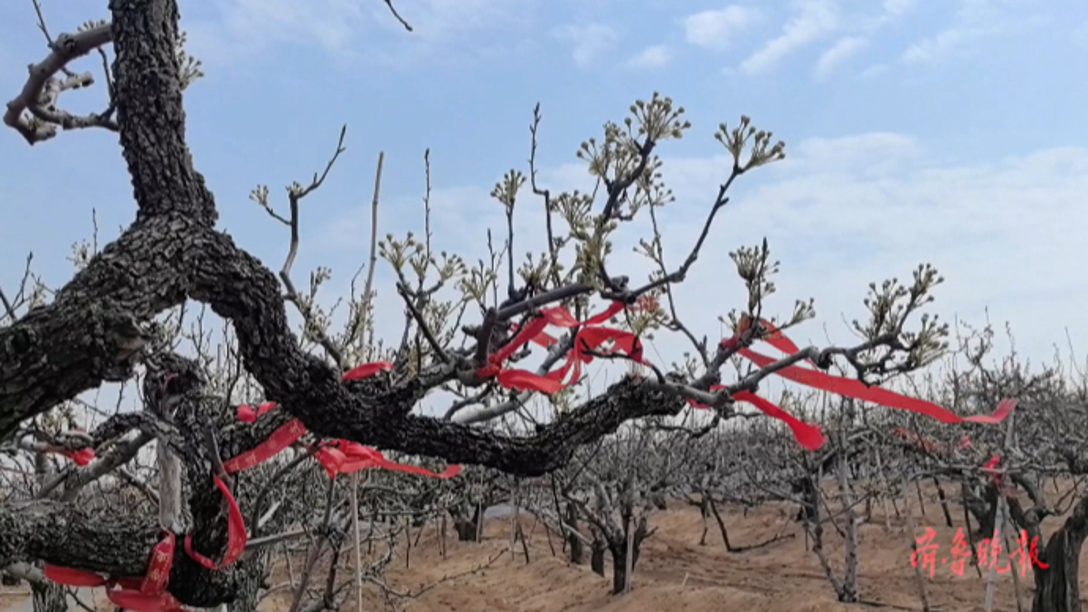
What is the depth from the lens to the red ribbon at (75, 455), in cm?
301.0
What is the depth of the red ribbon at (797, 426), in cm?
225.2
